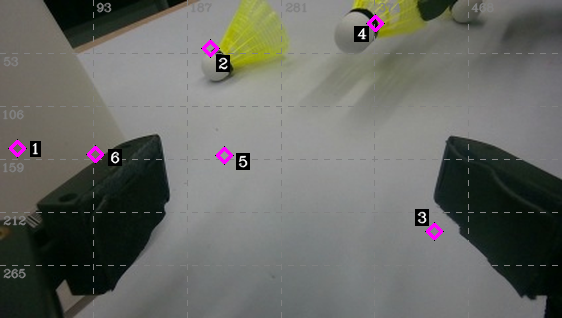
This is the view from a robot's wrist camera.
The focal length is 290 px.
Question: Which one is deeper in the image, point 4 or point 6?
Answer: point 4

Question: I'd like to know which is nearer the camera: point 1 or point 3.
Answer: point 1

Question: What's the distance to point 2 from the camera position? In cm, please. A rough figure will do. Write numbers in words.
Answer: thirty-four centimetres

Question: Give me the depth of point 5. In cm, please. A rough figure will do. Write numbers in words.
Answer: twenty centimetres

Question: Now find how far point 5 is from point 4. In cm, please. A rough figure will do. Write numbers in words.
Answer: fourteen centimetres

